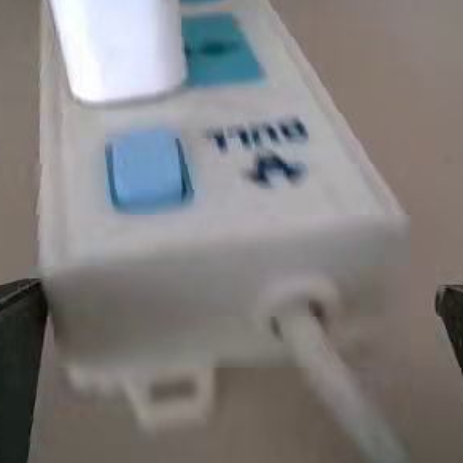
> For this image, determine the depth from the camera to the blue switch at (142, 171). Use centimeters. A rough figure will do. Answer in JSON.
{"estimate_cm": 10}
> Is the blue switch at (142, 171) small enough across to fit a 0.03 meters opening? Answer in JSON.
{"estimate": true}
